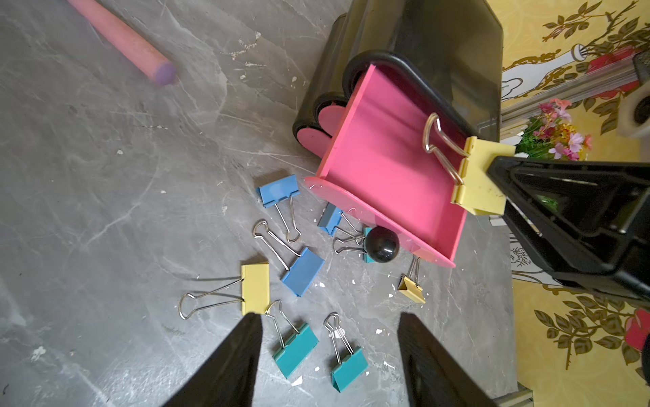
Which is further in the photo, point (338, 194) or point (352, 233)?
point (352, 233)

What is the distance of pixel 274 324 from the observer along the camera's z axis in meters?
0.272

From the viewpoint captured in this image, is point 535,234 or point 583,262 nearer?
point 583,262

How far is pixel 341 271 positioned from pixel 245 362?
26.3 centimetres

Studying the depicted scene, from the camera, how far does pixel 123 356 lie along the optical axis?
0.663 ft

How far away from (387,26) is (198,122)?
0.712 feet

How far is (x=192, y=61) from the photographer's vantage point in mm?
267

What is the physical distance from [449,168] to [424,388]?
0.155m

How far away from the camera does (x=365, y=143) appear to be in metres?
0.221

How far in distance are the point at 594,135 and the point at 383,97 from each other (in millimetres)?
721

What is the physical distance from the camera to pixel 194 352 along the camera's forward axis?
0.229 metres

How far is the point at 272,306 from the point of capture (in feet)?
0.902

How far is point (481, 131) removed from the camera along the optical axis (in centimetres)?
22.7

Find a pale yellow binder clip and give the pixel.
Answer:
(479,179)

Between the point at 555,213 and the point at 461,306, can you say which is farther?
the point at 461,306

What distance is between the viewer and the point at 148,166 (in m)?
0.231

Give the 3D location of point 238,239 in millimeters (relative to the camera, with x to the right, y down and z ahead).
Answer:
(-103, 45, 266)

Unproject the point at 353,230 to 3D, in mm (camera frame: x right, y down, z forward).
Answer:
(43, 48, 355)
